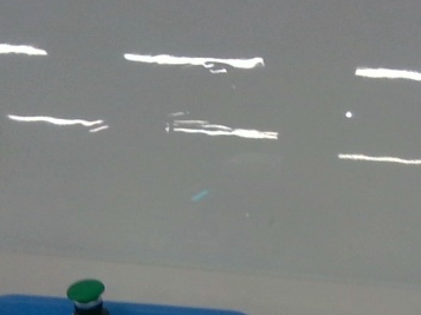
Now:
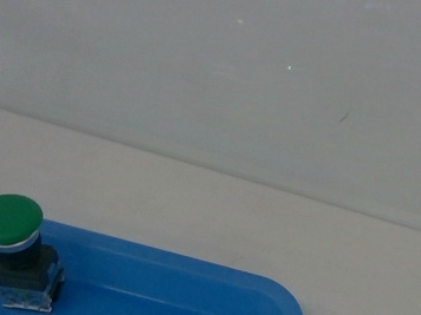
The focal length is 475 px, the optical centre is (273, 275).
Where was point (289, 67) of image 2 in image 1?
[231, 200]
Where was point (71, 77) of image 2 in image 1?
[99, 230]
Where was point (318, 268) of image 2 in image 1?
[268, 310]
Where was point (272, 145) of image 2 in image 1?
[230, 248]
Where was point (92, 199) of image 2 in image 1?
[122, 295]
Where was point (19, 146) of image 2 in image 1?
[71, 274]
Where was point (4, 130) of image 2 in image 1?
[59, 267]
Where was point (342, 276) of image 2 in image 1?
[284, 312]
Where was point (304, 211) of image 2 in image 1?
[256, 283]
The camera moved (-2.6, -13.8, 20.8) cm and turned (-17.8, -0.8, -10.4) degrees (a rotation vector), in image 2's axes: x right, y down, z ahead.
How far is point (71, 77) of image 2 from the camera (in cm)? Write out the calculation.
In image 1: (99, 230)
Lens distortion: small
Corrected for the turn = (99, 230) rotated by (17.8, 0.8, 10.4) degrees = (117, 38)
Shift in x = 117 − 71 = 46 px
Pixels from centre = 117 − 273 = -156 px
Depth = (focal length × move right − pixels from centre × move ahead) / shift = (475 × (-2.6) − (-156) × 20.8) / 46 = (-1235 − (-3244.8)) / 46 = 2009.8 / 46 = 43.7 cm
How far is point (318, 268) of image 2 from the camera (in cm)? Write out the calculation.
In image 1: (268, 310)
Lens distortion: small
Corrected for the turn = (268, 310) rotated by (17.8, 0.8, 10.4) degrees = (282, 160)
Shift in y = 160 − 268 = -108 px
Pixels from centre = 160 − 275 = -115 px
Depth = (focal length × move down − pixels from centre × move ahead) / shift = (475 × (-13.8) − (-115) × 20.8) / (-108) = (-6555 − (-2392)) / (-108) = -4163 / (-108) = 38.5 cm
